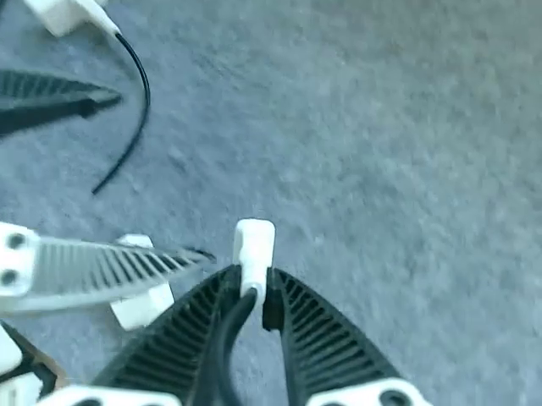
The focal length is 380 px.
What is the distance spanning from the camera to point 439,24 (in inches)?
10.51

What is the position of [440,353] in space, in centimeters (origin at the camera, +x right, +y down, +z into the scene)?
(9.2, 8.6, 22.0)

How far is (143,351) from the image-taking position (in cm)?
8.7

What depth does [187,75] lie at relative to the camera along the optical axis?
25.8 cm

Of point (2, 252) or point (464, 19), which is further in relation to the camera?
point (464, 19)

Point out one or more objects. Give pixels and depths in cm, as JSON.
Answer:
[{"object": "small white two-prong plug", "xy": [255, 245], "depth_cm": 13.3}]

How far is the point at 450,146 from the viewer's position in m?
0.246

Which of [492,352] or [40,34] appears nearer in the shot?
[492,352]

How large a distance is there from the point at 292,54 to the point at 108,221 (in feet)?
0.535

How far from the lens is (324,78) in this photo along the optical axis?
10.16 inches

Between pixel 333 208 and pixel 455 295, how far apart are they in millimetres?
88

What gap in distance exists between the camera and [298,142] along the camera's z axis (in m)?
0.248

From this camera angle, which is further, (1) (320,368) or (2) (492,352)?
(2) (492,352)

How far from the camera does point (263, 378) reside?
0.218 metres

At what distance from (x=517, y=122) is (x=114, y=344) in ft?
0.939

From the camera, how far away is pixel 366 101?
254 mm

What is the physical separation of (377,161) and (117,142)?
0.168 metres

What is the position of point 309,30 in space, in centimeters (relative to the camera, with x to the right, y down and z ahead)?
(2.0, -12.0, 26.6)
